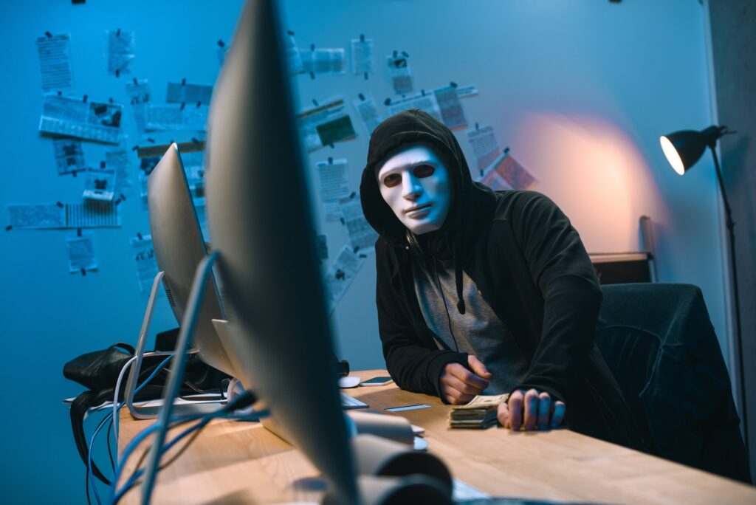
Estimate the camera's range to the computer monitor at [183, 252]. Roughly is fine.
Roughly 6 feet.
Compared to 0.8 feet, is the white face mask at [416, 188] wider? Reply YES or NO.
NO.
